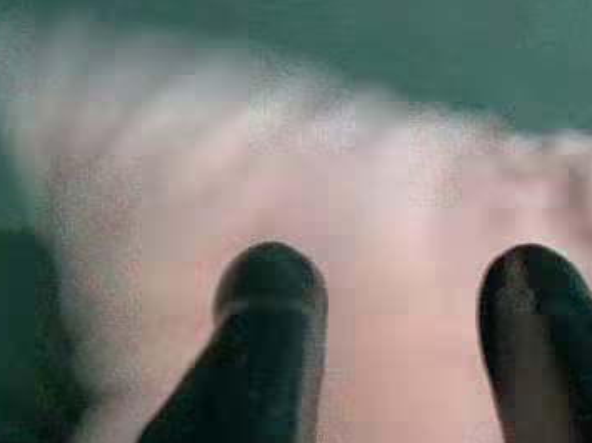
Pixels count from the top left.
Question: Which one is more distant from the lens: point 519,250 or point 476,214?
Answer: point 476,214

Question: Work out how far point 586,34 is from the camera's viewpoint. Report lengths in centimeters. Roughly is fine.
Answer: approx. 46 cm

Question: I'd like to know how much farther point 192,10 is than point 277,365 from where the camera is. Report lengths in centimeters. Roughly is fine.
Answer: approx. 35 cm

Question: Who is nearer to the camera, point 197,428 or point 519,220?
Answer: point 197,428

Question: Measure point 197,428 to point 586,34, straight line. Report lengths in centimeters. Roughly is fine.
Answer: approx. 47 cm

